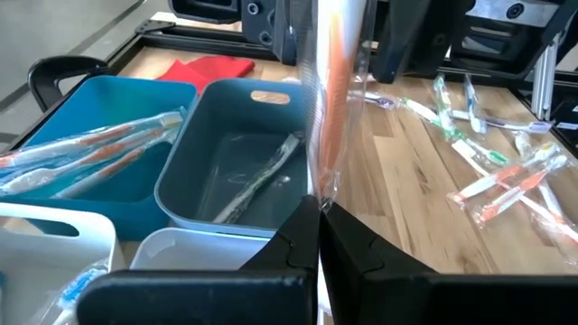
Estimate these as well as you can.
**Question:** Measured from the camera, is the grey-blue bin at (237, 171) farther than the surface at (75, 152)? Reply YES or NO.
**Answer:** YES

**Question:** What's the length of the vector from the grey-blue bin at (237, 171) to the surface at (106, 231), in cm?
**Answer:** It's about 16.2 centimetres.

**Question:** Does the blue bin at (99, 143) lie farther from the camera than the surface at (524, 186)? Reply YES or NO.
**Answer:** NO

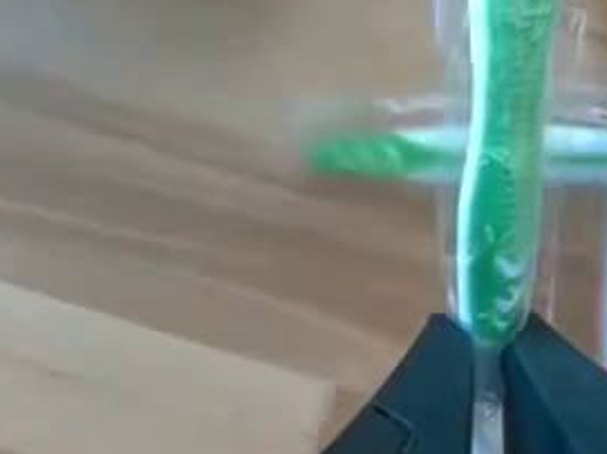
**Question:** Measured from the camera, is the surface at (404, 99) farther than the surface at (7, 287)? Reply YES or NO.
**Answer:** NO

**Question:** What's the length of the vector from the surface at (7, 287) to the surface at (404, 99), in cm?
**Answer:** It's about 11.2 centimetres.

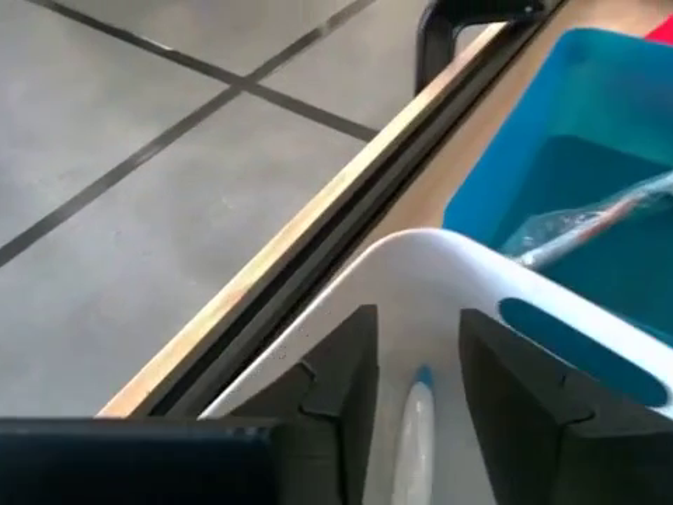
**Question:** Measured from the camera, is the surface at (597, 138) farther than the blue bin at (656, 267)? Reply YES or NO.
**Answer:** YES

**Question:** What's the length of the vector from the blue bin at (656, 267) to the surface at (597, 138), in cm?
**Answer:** It's about 9.8 centimetres.

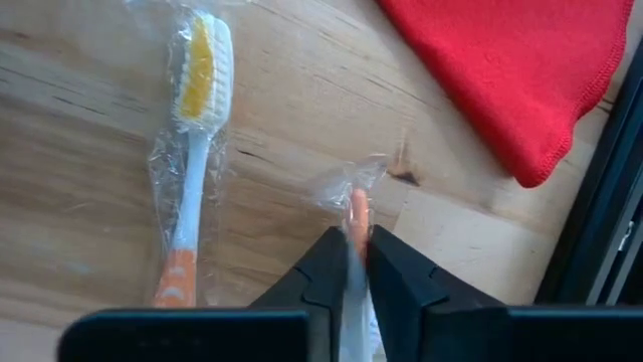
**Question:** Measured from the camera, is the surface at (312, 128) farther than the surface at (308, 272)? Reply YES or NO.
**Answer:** YES

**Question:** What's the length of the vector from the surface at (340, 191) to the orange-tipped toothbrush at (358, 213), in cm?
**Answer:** It's about 1.0 centimetres.

